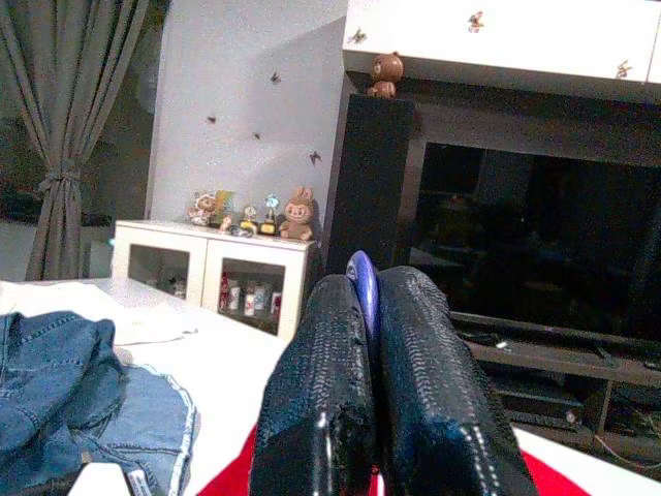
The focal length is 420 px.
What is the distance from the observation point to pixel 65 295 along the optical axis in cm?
101.7

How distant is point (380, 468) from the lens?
2.56 inches

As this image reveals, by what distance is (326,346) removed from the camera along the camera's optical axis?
0.065 m

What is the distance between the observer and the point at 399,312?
7.5 centimetres

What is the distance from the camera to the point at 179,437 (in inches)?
21.67

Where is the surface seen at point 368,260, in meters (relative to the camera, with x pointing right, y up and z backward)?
(0.008, -0.004, -0.090)

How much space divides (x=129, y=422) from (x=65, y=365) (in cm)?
11.8

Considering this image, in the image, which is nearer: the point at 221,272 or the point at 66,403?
the point at 66,403

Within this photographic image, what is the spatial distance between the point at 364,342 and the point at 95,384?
68.3 centimetres

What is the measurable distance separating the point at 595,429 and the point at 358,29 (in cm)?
153.8

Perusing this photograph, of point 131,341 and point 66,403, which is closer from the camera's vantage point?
point 66,403

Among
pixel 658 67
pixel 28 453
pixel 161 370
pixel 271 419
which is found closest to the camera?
pixel 271 419

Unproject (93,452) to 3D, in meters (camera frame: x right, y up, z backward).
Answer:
(-0.280, -0.245, -0.491)

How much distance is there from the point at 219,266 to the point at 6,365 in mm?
909

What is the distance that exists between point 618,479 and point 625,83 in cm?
135.9

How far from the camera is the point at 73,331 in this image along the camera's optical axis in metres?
0.635

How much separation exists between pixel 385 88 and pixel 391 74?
47 mm

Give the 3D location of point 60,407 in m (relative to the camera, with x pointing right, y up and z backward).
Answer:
(-0.340, -0.206, -0.524)

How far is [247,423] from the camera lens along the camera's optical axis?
2.015ft

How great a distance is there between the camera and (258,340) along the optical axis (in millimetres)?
966

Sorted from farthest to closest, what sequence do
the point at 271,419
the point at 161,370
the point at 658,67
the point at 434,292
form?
the point at 658,67
the point at 161,370
the point at 434,292
the point at 271,419

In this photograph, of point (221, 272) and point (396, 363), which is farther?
point (221, 272)

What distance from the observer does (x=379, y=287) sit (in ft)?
0.283
